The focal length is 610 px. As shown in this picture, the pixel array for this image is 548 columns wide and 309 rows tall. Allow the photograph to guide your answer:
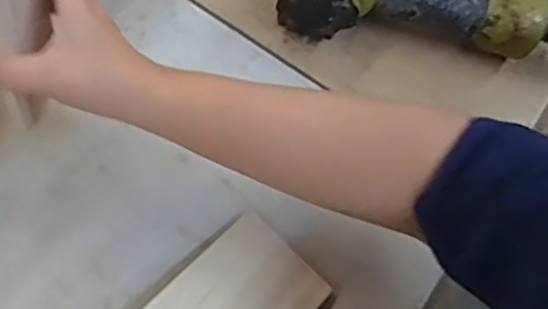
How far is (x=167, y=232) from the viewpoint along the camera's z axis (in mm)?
438

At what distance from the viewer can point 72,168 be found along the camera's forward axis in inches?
16.92

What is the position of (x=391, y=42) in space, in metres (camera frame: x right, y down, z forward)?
(0.091, -0.093, 0.533)

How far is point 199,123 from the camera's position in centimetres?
36.2

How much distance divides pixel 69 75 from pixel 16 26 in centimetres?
4.3

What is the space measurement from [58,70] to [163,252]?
0.164 m

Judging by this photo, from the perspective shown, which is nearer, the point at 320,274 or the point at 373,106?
the point at 373,106

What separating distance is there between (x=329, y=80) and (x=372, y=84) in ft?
0.107

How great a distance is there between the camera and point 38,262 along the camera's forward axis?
1.342 ft

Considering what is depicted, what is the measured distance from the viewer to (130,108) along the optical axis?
34.7cm

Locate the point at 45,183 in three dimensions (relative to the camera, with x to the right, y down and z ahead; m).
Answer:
(-0.165, 0.023, 0.424)

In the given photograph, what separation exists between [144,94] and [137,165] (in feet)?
0.346

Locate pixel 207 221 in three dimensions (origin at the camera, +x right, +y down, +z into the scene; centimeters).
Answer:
(-4.9, 4.7, 44.4)

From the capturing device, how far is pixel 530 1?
1.686 feet

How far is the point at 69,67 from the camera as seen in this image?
0.327m

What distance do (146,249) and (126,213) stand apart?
2.9cm

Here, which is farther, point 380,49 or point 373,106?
point 380,49

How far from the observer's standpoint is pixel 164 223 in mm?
438

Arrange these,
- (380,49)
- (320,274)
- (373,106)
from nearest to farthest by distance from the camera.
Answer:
1. (373,106)
2. (320,274)
3. (380,49)

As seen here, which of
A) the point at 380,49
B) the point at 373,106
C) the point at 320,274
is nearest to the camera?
the point at 373,106

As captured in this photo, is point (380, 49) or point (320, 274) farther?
point (380, 49)

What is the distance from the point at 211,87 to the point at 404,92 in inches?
8.30

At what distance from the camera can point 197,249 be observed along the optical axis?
1.442 feet
